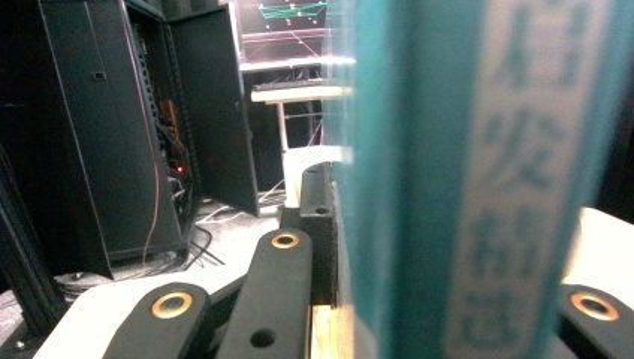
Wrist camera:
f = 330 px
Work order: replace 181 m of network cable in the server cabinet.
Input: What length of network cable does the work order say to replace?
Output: 181 m
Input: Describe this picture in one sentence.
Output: A teal object with a pale strip of Chinese characters stands up close between black gripper parts, with an open black equipment cabinet and loose cables in the background.
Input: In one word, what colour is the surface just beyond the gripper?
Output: White
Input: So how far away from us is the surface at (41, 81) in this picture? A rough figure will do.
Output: Roughly 1.1 meters from the viewpoint.
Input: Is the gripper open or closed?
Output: The gripper is open, with its jaws on either side of the teal object.
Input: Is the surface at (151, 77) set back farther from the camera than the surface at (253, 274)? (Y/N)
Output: Y
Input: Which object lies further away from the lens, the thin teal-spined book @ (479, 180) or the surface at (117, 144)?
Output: I think the surface at (117, 144).
